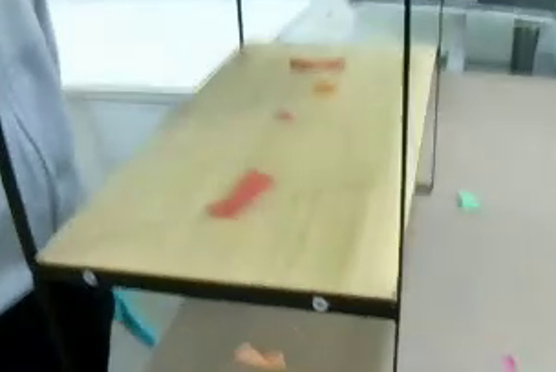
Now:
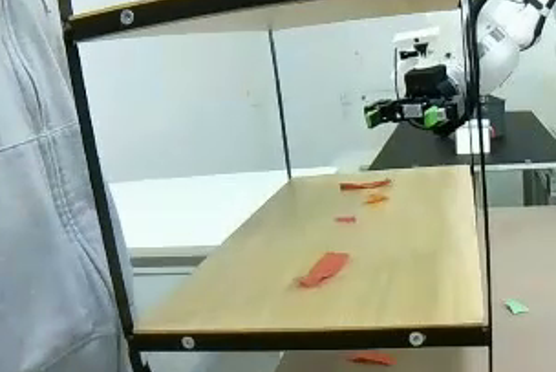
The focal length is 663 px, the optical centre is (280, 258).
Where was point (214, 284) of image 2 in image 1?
[128, 199]
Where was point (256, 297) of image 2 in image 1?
[165, 226]
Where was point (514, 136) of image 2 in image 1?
out of view
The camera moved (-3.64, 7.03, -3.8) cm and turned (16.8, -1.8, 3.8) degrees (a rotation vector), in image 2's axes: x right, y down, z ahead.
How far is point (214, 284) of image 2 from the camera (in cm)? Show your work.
Same point in image 1: (128, 199)
Lens distortion: small
Corrected for the turn = (128, 199) rotated by (-16.8, 1.8, -3.8) degrees = (150, 405)
Shift in y = 405 - 284 = 121 px
Pixels from centre = 405 - 258 = 147 px
Depth = (focal length * move down - pixels from centre * move ahead) / shift = (663 * 7.03 - 147 * (-3.8)) / 121 = (4660.89 - (-558.6)) / 121 = 5219.49 / 121 = 43.1 cm
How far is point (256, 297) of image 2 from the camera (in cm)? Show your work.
Same point in image 1: (165, 226)
Lens distortion: small
Corrected for the turn = (165, 226) rotated by (-16.8, 1.8, -3.8) degrees = (188, 431)
Shift in y = 431 - 297 = 134 px
Pixels from centre = 431 - 258 = 173 px
Depth = (focal length * move down - pixels from centre * move ahead) / shift = (663 * 7.03 - 173 * (-3.8)) / 134 = (4660.89 - (-657.4)) / 134 = 5318.29 / 134 = 39.7 cm
